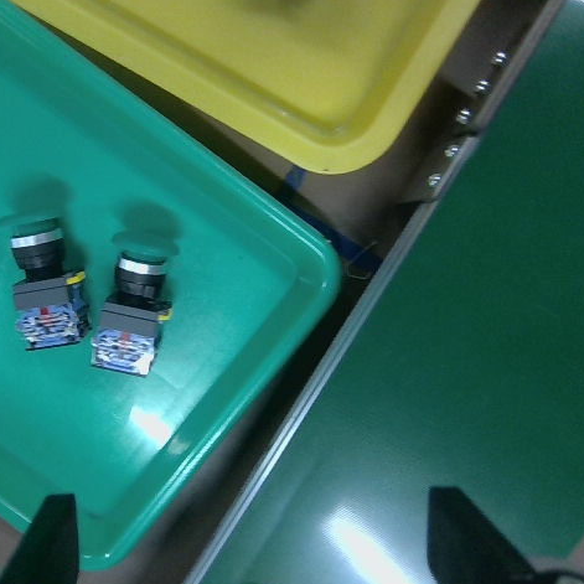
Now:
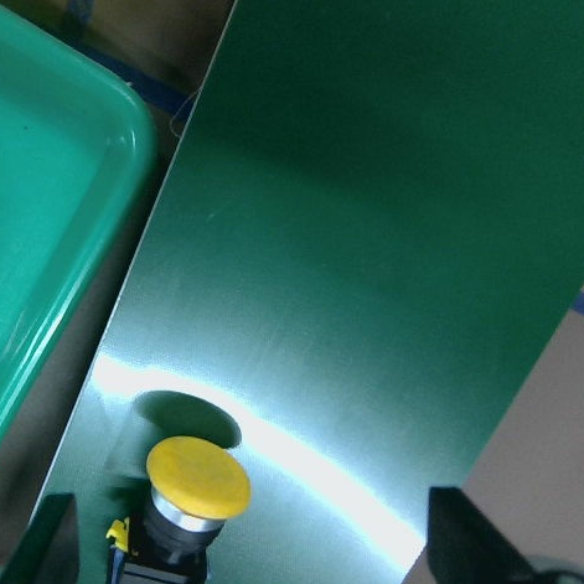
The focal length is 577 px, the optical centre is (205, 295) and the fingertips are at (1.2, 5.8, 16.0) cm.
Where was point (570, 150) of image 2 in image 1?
out of view
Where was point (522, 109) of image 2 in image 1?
out of view
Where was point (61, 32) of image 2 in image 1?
[278, 194]
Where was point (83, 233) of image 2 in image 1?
[274, 340]
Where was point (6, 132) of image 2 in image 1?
[225, 258]
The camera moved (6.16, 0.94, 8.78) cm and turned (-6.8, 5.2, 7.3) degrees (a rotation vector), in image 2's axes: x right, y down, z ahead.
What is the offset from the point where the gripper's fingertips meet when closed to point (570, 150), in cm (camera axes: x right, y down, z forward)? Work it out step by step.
In image 1: out of view, so can't triangulate
Depth: about 19.0 cm
Right of the camera = (x - centre x) * depth / focal length = (570 - 205) * 19.0 / 577 = 12.0 cm
Down from the camera = (y - centre y) * depth / focal length = (150 - 295) * 19.0 / 577 = -4.8 cm
From the fingertips = (right, down, depth) - fingertips = (12.0, -4.8, 19.0) - (1.2, 5.8, 16.0) = (10.8, -10.6, 3.0) cm
If I closed now, would that point be between the fingertips? no
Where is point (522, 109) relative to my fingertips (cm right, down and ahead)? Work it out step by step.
In image 1: out of view, so can't triangulate
Depth: about 18.7 cm
Right of the camera = (x - centre x) * depth / focal length = (522 - 205) * 18.7 / 577 = 10.3 cm
Down from the camera = (y - centre y) * depth / focal length = (109 - 295) * 18.7 / 577 = -6.0 cm
From the fingertips = (right, down, depth) - fingertips = (10.3, -6.0, 18.7) - (1.2, 5.8, 16.0) = (9.1, -11.8, 2.7) cm
If I closed now, would that point be between the fingertips? no
